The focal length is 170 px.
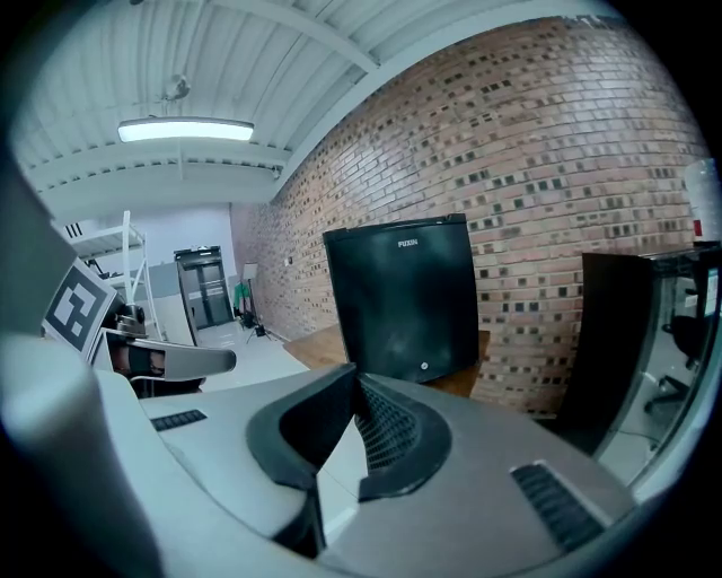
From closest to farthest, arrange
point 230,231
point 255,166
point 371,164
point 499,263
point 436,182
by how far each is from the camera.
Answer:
1. point 499,263
2. point 436,182
3. point 371,164
4. point 255,166
5. point 230,231

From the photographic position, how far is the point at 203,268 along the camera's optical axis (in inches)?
166.40

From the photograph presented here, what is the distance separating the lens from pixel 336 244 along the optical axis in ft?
1.375

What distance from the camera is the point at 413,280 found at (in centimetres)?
43.1

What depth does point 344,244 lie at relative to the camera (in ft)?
1.376

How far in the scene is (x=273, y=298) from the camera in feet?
10.013

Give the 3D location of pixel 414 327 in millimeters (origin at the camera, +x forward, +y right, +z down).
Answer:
(438, 157, 124)

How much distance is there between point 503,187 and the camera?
1.959ft

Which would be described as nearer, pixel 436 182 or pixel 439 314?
pixel 439 314

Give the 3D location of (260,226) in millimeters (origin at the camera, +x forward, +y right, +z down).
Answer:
(3013, -1901, -1097)

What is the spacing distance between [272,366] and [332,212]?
7.426 ft

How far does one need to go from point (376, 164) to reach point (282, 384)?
1.335 metres

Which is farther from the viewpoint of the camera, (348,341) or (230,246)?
(230,246)

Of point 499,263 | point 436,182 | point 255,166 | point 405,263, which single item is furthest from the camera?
point 255,166

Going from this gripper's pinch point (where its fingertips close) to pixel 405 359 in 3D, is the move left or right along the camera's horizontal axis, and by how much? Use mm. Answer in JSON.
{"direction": "right", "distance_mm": 143}

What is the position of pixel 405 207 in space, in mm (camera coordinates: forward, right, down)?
(988, 305, -465)

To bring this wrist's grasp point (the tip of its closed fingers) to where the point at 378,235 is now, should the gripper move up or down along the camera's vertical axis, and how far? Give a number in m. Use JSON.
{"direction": "up", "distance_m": 0.171}

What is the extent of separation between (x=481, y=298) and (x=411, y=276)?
0.629m

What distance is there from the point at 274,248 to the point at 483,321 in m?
2.797

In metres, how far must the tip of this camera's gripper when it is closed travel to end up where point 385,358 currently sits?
0.375

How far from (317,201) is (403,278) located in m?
1.497

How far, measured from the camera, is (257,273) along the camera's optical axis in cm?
363.2

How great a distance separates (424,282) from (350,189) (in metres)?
1.145

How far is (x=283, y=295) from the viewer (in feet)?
8.649

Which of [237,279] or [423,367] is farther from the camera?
[237,279]

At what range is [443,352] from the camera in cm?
44.7

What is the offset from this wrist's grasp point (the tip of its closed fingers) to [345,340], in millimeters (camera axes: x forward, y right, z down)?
(332, -22, 103)
